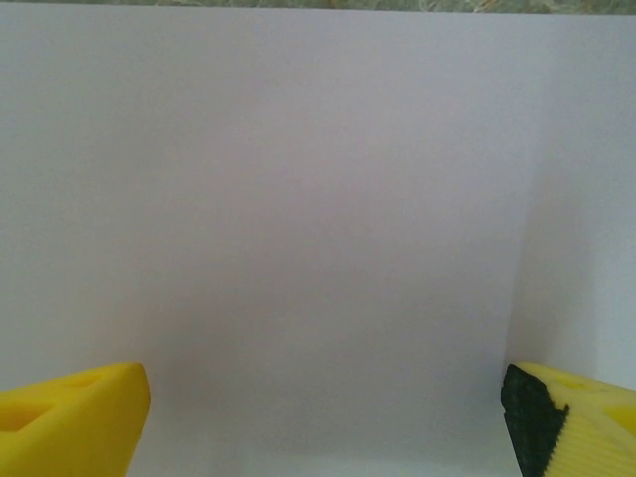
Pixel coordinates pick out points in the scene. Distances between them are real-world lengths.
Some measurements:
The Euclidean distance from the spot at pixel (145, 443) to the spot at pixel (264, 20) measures 110 millimetres.
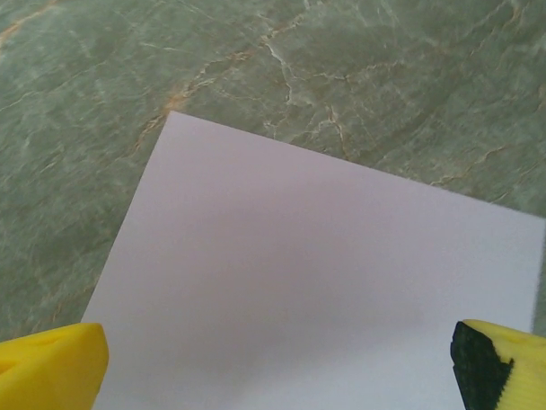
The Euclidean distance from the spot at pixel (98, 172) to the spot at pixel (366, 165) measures 138 millimetres.
